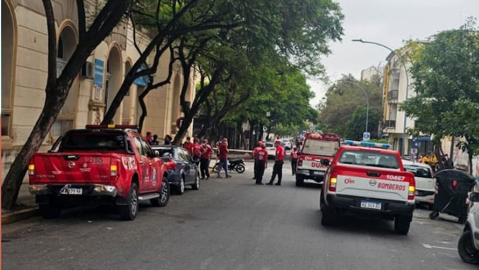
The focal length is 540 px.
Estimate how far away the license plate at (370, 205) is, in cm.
1062.5
